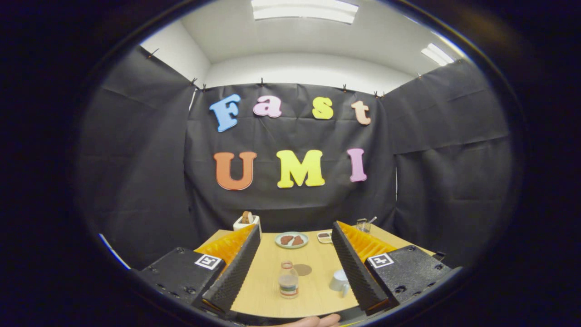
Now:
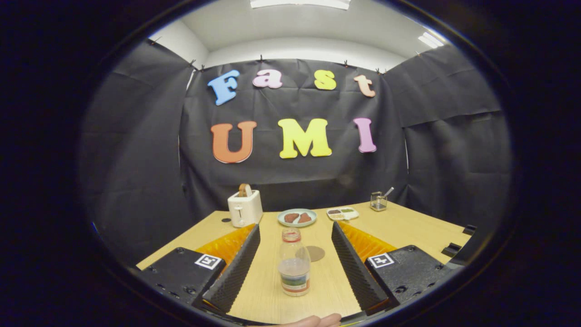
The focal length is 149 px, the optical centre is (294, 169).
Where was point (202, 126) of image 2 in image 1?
[206, 152]
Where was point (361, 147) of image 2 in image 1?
[353, 177]
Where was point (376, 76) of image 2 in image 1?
[373, 100]
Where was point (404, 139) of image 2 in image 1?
[394, 166]
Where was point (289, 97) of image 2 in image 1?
[287, 127]
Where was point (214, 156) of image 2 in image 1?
[217, 183]
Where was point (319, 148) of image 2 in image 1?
[313, 179]
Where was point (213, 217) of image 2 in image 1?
[219, 237]
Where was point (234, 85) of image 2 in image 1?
[235, 112]
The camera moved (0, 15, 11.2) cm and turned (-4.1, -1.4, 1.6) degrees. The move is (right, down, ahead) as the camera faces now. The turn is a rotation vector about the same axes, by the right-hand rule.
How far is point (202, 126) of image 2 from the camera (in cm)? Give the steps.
Match in image 1: (206, 152)
Lens distortion: too large to triangulate
Depth by eye ≈ 85.8 cm
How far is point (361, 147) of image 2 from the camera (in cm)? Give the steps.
Match in image 1: (353, 177)
Lens distortion: too large to triangulate
Depth by eye ≈ 97.2 cm
